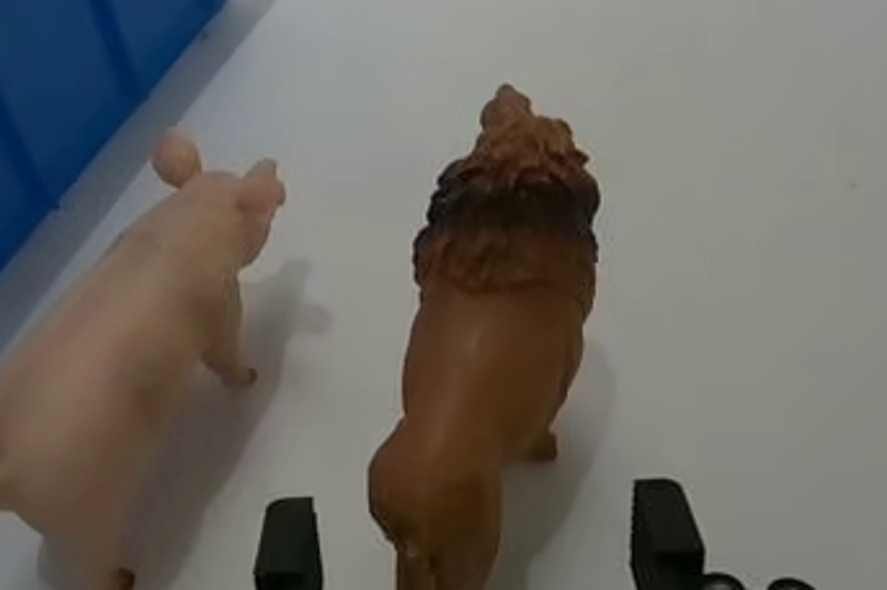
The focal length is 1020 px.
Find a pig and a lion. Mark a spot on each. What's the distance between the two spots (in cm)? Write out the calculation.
Pig: pixel (127, 356), depth ≈ 18.1 cm
Lion: pixel (493, 331), depth ≈ 16.8 cm
Offset across the image ≈ 6.5 cm
Depth offset = 18.1 − 16.8 = 1.3 cm
Straight-line distance = √(offset across the image² + depth offset²) = √(6.5² + 1.3²) = 6.6 cm
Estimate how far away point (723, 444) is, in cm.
21.6
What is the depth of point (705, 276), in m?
0.247
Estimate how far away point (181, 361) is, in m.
0.192
